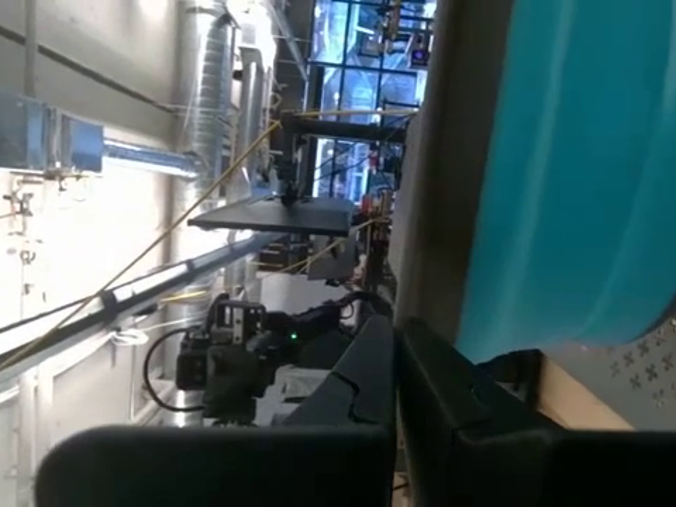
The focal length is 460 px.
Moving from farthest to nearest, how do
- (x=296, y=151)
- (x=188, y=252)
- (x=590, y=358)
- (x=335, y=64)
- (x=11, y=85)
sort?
(x=335, y=64)
(x=188, y=252)
(x=11, y=85)
(x=296, y=151)
(x=590, y=358)

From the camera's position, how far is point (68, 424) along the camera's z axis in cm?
339.4

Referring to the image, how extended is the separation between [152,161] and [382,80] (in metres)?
2.88

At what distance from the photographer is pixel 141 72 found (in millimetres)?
3832

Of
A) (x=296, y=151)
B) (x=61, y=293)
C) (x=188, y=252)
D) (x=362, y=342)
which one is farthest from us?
(x=188, y=252)

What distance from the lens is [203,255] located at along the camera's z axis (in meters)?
3.94

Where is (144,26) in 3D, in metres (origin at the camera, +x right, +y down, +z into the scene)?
(-1.593, -1.877, 3.823)

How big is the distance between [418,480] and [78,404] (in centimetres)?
408.9

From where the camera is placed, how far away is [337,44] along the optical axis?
526.6 centimetres

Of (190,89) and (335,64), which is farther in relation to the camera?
(335,64)

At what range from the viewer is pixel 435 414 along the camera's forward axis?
0.218ft

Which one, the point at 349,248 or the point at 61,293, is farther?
the point at 349,248

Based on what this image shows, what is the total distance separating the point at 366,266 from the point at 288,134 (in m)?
2.45

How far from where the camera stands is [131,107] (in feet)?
12.33

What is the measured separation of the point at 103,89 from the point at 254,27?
7.184 ft

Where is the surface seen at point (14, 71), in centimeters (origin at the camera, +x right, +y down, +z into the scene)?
(-179.9, -101.7, 260.6)

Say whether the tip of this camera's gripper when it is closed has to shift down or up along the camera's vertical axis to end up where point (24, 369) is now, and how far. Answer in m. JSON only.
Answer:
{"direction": "down", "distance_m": 0.455}

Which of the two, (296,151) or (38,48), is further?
(38,48)

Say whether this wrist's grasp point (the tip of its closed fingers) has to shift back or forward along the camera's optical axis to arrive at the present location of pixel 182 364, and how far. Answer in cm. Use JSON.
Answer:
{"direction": "forward", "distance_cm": 43.6}

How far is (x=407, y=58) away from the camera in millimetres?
5325

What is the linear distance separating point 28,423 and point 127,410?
4.817 feet

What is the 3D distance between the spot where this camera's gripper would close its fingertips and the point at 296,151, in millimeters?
1268

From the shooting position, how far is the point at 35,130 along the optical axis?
2.33 meters

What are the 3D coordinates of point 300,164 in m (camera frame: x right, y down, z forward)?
(-0.108, -0.262, 1.349)

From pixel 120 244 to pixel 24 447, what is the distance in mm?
1510

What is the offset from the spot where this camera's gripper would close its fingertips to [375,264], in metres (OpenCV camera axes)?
(0.295, 0.068, 3.658)

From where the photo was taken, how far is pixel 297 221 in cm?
106.2
